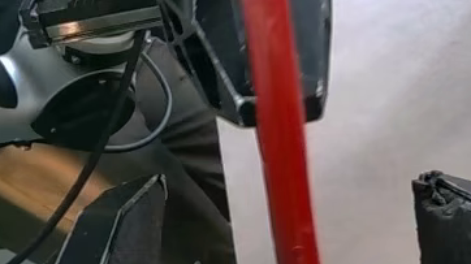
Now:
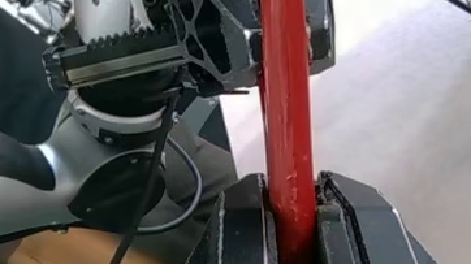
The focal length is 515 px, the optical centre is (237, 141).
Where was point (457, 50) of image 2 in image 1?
[457, 3]
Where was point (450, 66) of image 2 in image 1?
[448, 21]
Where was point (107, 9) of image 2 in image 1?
out of view
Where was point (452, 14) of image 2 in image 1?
out of view
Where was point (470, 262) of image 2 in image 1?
hidden
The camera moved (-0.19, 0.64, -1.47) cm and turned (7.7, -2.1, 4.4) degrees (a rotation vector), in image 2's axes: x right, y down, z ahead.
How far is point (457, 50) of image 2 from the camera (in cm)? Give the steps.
Same point in image 1: (457, 3)
Lens distortion: small
With the camera's turn undone = (457, 3) rotated by (-7.7, 2.1, -4.4) degrees = (464, 57)
Parallax in x = 464 - 457 = 7 px, too small to triangulate
Estimated depth ≈ 31.5 cm
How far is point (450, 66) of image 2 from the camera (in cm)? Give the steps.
Same point in image 1: (448, 21)
Lens distortion: small
With the camera's turn undone = (448, 21) rotated by (-7.7, 2.1, -4.4) degrees = (458, 75)
Parallax in y = 75 - 66 = 9 px, too small to triangulate
Estimated depth ≈ 31.0 cm
